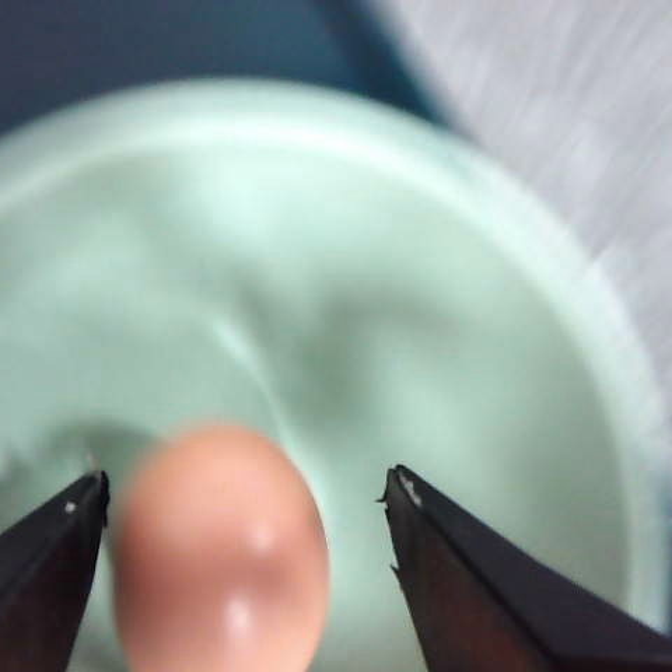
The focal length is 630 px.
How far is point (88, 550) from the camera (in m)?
0.11
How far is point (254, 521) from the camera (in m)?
0.11
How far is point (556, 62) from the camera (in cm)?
18.0
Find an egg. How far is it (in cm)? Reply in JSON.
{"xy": [221, 552], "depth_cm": 10.6}
